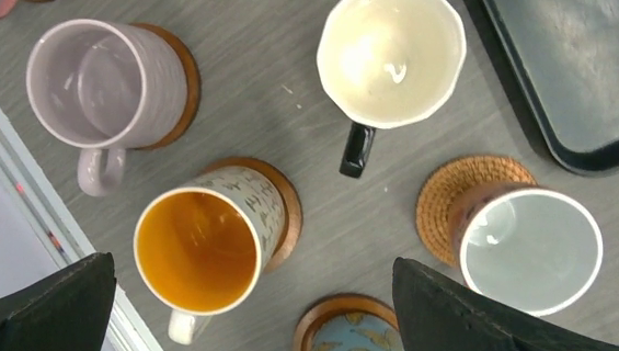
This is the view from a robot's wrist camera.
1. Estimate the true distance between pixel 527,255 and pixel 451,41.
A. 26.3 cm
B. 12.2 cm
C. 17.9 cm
C
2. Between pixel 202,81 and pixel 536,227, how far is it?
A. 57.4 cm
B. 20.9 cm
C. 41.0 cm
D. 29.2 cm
D
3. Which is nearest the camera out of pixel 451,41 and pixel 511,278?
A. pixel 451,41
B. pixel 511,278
A
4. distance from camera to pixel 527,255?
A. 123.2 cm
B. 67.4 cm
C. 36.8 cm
C
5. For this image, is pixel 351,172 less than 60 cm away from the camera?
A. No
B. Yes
B
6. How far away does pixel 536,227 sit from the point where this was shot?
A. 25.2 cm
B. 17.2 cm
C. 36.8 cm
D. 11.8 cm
C
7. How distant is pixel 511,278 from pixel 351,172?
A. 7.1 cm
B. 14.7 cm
B
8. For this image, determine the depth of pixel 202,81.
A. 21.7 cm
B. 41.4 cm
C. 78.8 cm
B
